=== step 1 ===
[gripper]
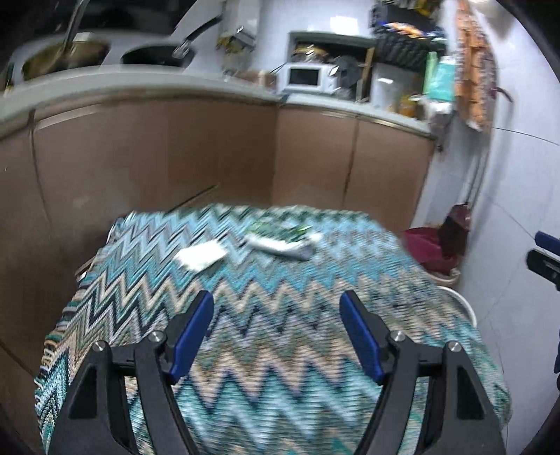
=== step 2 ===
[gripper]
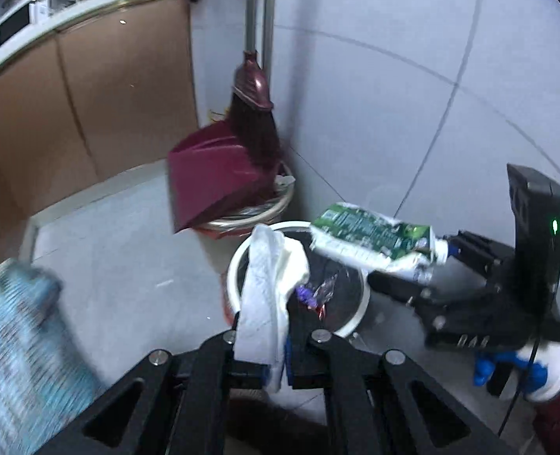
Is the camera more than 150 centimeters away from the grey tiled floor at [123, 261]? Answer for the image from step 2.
no
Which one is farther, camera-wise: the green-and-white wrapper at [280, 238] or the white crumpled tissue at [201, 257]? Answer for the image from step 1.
green-and-white wrapper
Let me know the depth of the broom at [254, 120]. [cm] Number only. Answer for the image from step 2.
37.5
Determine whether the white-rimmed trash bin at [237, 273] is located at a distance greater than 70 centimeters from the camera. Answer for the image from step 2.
no
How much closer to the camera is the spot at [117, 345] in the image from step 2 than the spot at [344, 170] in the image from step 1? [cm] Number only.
63.5
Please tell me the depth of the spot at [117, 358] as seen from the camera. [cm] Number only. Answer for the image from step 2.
47.9
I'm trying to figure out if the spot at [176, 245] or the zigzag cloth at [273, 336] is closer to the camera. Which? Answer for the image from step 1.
zigzag cloth at [273, 336]
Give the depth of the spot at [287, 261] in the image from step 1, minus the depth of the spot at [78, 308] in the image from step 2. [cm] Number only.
-19.4
